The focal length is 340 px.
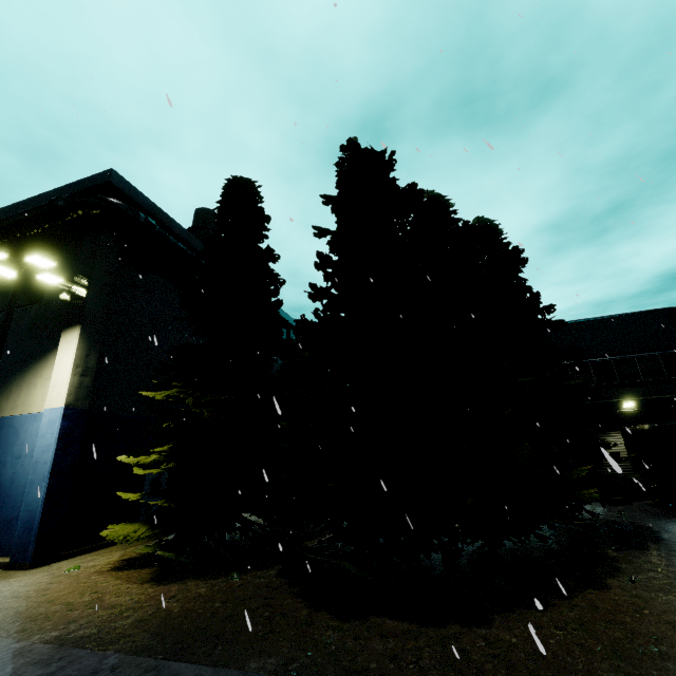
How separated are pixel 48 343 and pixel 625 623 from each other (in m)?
20.2

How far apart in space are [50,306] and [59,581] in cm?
1142

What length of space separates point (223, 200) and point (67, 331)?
857 centimetres

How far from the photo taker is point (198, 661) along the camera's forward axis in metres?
5.38

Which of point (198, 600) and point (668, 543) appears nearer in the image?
point (198, 600)

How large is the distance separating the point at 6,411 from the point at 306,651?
16.1 metres

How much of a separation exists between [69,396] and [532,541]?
17326mm

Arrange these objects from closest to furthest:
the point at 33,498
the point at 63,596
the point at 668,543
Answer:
the point at 63,596 → the point at 668,543 → the point at 33,498

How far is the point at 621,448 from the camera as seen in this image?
740 inches

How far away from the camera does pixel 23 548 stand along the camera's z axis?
11.2 meters

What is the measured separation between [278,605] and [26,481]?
11756 millimetres

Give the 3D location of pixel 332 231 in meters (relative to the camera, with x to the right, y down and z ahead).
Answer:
(-0.22, -4.06, 12.93)

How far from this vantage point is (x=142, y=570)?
1017 centimetres

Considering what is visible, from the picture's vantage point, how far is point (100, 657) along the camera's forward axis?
537cm

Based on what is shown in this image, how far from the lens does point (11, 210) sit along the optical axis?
56.0ft

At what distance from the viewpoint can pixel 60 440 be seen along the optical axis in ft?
40.6

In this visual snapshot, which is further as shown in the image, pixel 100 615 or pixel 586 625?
pixel 100 615

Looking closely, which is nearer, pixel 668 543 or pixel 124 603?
pixel 124 603

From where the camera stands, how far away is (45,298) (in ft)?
51.5

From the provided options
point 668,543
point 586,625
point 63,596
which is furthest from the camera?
point 668,543

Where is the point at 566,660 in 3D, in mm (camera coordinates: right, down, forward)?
(3333, 4703, 4926)

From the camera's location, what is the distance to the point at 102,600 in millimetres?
8070

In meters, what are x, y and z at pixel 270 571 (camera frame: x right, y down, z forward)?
(-1.88, 6.55, 9.47)
